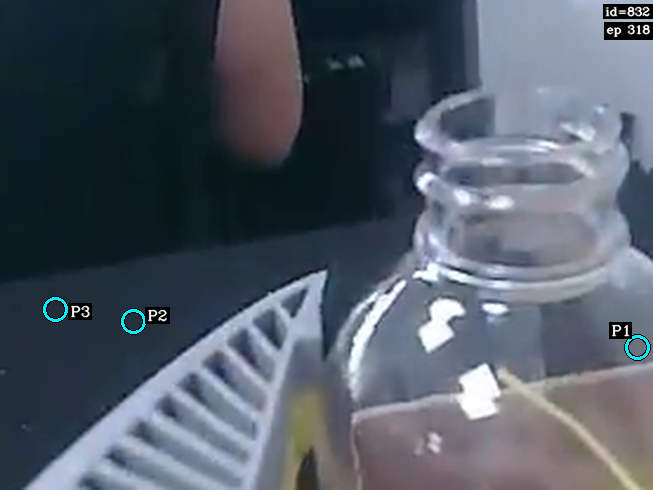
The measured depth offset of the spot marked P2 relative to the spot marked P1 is 34.5 cm.
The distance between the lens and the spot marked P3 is 46.4 cm.
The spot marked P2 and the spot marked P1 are 36.1 cm apart.
